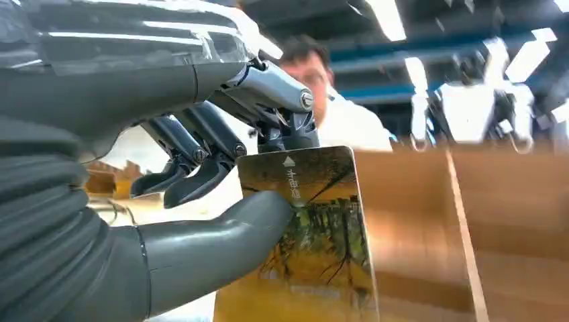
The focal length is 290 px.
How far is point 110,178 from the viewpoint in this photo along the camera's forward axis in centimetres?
96.0

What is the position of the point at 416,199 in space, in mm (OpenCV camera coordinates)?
(110, 32, 247)

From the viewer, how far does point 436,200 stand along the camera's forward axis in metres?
0.240

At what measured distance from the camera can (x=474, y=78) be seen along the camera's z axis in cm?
181.1

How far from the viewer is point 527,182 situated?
0.695 ft

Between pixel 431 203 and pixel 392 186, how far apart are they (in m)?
0.035

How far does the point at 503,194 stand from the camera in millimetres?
218

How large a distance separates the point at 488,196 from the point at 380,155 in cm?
8.8

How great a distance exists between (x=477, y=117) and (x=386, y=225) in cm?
181.1

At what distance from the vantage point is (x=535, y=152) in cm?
21.1

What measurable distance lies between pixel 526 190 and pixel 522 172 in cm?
1.4

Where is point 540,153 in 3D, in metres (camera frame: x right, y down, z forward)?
(0.185, -0.006, 0.209)

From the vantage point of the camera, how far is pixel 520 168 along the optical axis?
0.214 metres

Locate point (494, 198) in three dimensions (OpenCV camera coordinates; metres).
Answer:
(0.160, 0.028, 0.220)

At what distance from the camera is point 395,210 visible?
25.5 cm

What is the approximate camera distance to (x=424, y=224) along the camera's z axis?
24.5 centimetres
